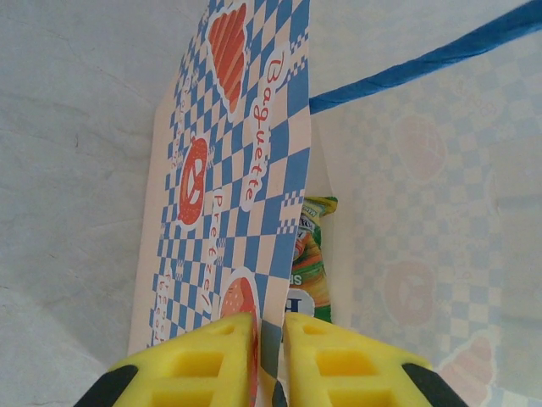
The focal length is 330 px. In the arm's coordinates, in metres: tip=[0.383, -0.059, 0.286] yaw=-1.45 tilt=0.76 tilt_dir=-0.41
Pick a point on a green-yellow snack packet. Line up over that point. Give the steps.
Green-yellow snack packet: pixel (312, 254)
Where the gripper would land: (269, 330)
Gap right in the image ≈ 0.139 m
Gap up in the image ≈ 0.030 m
Image right, in the arm's axes = (cos(yaw), sin(yaw)) = (cos(-1.45), sin(-1.45)) = (0.121, -0.993)
Image up, in the arm's axes = (-sin(yaw), cos(yaw)) = (0.993, 0.121)
Move = gap right · image right + gap up · image up = 0.139 · (0.121, -0.993) + 0.030 · (0.993, 0.121) = (0.047, -0.134) m
Target = tip + move = (0.383, -0.059) + (0.047, -0.134) = (0.430, -0.193) m
Length of the move = √(0.047² + (-0.134)²) = 0.142 m
Lined up before moving (within 0.02 m)? 0.142 ≥ 0.02, so no
